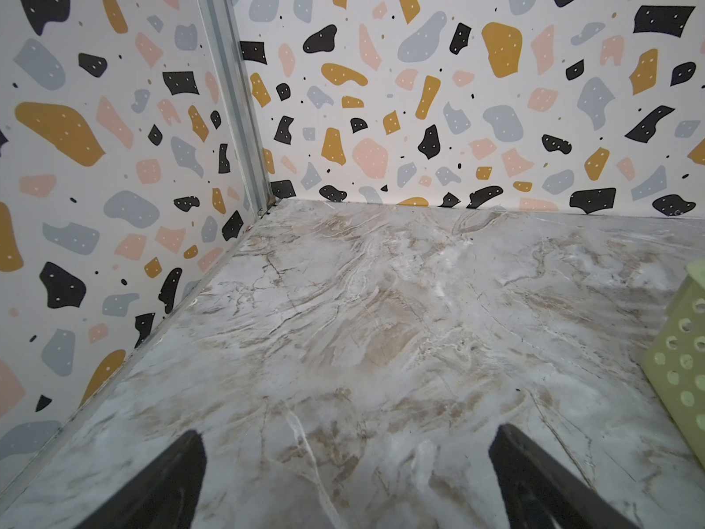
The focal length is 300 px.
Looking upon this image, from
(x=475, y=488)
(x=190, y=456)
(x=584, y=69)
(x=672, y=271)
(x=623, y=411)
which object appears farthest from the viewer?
(x=584, y=69)

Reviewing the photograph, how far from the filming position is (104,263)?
0.979 feet

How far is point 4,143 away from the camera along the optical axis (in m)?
0.22

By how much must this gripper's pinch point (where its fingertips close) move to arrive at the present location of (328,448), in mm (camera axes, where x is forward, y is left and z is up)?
(103, 14, -62)

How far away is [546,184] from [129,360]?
0.59m

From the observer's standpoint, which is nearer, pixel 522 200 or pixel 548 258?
pixel 548 258

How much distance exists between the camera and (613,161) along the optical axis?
1.370 ft

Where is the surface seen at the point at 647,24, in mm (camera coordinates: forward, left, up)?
(344, -326, 248)

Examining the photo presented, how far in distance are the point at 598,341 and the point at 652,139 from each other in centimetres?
31.4

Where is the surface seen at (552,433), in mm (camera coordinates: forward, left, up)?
(196, -134, -106)

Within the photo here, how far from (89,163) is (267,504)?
1.048ft

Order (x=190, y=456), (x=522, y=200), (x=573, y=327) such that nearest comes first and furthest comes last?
1. (x=190, y=456)
2. (x=573, y=327)
3. (x=522, y=200)

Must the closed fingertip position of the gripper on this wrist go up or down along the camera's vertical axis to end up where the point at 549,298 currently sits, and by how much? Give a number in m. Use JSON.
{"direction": "up", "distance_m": 0.022}

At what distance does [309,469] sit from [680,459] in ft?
0.75

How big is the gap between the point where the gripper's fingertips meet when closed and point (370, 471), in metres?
0.11

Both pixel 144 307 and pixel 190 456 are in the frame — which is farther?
pixel 144 307

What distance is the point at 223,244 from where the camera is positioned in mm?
474

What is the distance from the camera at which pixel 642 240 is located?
0.36 metres

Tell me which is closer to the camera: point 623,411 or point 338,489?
point 338,489

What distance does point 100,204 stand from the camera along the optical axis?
0.29m

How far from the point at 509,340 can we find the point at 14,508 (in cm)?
36.8

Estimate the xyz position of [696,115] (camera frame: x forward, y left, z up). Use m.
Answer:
(0.374, -0.418, 0.170)

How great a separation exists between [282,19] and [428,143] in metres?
0.26

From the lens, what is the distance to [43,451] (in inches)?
9.84

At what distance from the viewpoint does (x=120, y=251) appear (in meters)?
0.31

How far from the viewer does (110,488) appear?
18.2 centimetres

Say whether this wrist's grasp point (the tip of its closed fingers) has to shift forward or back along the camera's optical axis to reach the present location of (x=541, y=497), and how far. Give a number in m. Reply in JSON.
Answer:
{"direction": "back", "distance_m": 0.020}
